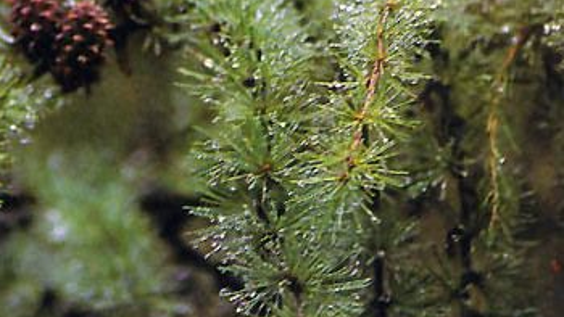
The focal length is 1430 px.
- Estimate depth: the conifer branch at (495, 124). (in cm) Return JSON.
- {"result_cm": 40.2}
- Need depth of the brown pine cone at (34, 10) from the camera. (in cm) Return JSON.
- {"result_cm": 40.8}
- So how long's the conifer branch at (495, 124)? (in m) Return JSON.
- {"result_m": 0.058}
